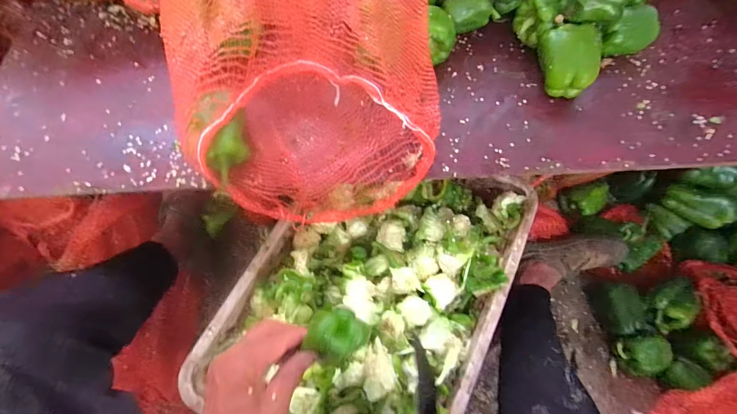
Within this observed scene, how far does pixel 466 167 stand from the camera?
52.0cm

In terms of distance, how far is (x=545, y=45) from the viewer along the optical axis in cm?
55.0

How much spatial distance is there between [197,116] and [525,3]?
542mm

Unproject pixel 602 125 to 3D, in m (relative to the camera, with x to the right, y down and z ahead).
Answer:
(0.368, -0.128, 0.558)

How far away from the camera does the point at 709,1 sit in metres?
0.661

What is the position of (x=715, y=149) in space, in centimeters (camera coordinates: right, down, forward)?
(52.5, -8.8, 53.9)

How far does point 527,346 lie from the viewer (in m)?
0.578

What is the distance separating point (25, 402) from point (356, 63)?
547 millimetres

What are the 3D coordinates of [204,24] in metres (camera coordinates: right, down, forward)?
(-0.235, -0.261, 0.510)

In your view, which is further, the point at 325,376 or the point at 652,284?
the point at 652,284

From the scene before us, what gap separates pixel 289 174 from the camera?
50.5cm

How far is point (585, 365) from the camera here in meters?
0.741

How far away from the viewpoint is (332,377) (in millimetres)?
474

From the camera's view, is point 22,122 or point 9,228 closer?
point 22,122

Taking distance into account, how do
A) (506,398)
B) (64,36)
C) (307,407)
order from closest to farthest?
(307,407), (506,398), (64,36)

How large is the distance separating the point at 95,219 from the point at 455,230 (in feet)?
2.524

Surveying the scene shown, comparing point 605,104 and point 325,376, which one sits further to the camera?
point 605,104

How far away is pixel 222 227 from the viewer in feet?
2.772

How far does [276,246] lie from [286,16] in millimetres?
344

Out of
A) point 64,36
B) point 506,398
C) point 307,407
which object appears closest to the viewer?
point 307,407

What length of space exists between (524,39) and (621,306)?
0.583 m

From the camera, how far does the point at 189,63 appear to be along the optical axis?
491mm

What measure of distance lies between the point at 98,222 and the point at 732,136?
1.183 meters
